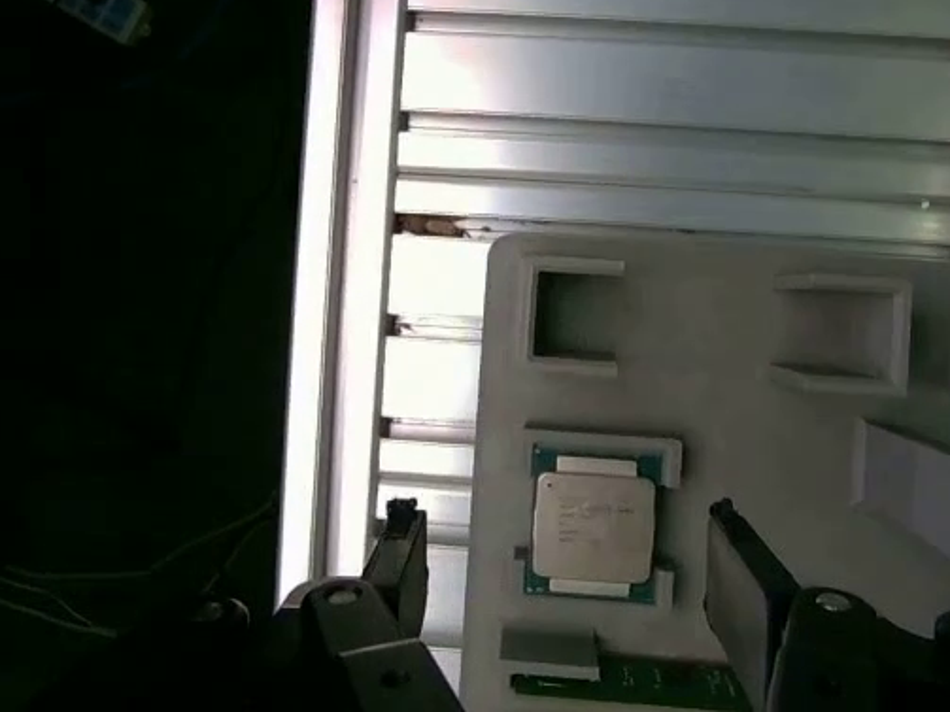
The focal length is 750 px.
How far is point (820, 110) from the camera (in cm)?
28.6
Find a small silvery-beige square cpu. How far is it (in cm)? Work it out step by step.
Position in the image: (595, 522)
Edge pixels: (533, 525), (653, 531)
Size in pixels = sqrt((653 - 533)**2 + (531 - 525)**2) = 120 px
Actual size ~ 4.3 cm
Depth = focal length * actual size / size in pixels = 750 * 4.3 / 120 = 26.9 cm
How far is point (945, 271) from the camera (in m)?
0.279
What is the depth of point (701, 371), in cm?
28.0
